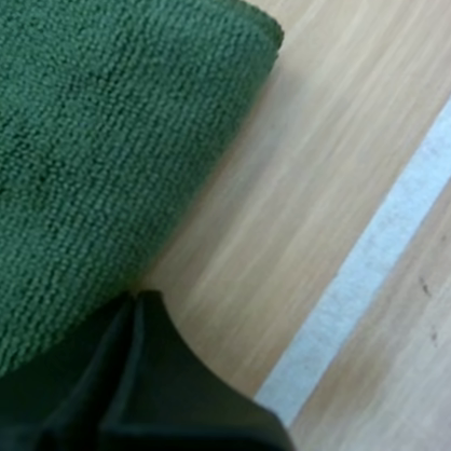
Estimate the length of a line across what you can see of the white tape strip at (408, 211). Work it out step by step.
True span ~ 1.2 cm
Edges: (386, 197), (422, 220)
Apparent span = sqrt((422 - 386)**2 + (220 - 197)**2) = 43 px
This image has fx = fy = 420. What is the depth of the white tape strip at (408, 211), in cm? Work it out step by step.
Distance = focal length * true span / apparent span = 420 * 1.2 / 43 = 11.7 cm
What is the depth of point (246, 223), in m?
0.125
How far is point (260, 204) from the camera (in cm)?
12.6
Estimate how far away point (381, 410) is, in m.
0.114
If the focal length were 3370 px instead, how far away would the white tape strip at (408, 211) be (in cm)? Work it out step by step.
Distance = focal length * true span / apparent span = 3370 * 1.2 / 43 = 94.0 cm
